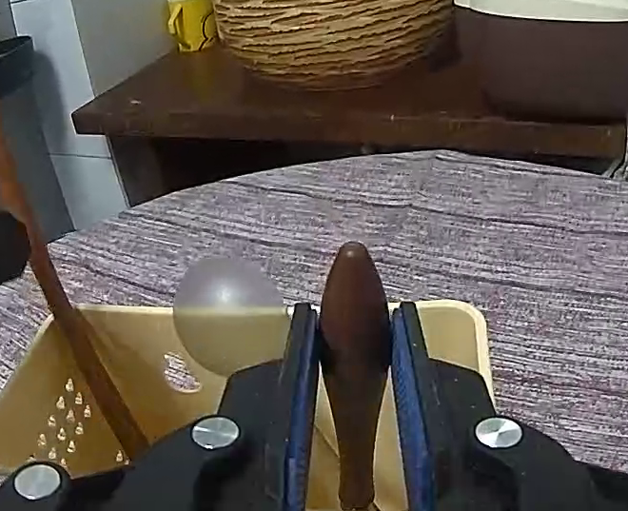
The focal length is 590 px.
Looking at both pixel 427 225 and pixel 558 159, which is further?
pixel 558 159

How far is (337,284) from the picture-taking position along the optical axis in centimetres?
11.7

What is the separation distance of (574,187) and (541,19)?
17.4cm

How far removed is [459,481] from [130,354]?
0.489 feet

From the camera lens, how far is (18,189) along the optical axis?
0.173m

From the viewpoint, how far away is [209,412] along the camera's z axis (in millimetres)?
208

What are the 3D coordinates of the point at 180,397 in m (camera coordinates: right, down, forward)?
(-0.049, 0.053, 0.208)

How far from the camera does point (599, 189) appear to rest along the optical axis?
461 millimetres

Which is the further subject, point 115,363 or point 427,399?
point 115,363

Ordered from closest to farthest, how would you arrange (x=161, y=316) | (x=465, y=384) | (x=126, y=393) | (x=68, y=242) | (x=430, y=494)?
1. (x=430, y=494)
2. (x=465, y=384)
3. (x=161, y=316)
4. (x=126, y=393)
5. (x=68, y=242)

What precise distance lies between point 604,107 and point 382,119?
255mm

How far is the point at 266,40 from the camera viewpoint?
2.315ft

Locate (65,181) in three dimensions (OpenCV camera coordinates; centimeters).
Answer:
(-48.2, -13.0, 105.3)

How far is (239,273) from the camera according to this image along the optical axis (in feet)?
0.581

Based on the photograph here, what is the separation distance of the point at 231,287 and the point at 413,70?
0.664 metres

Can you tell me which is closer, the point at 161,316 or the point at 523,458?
the point at 523,458

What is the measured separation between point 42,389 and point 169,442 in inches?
4.77

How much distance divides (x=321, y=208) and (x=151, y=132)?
0.409 m

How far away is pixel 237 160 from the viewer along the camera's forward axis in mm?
966

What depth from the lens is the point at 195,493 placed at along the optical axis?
0.072 m

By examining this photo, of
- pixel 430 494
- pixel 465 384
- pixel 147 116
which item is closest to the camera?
pixel 430 494

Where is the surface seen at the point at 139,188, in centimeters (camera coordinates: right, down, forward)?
(-31.3, -11.3, 101.2)

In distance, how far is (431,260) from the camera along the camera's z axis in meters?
0.431
